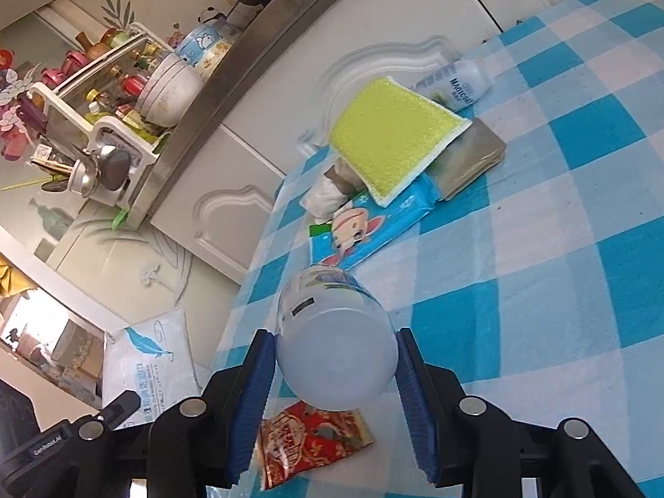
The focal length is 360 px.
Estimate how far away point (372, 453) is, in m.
0.163
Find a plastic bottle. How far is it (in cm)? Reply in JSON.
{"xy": [336, 347], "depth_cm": 10.2}
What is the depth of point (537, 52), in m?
0.256
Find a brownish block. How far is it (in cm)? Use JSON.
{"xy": [469, 151], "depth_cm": 23.6}
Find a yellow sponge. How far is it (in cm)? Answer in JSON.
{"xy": [394, 128], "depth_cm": 26.9}
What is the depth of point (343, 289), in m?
0.113
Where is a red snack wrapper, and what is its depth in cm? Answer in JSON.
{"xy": [313, 440], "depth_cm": 17.9}
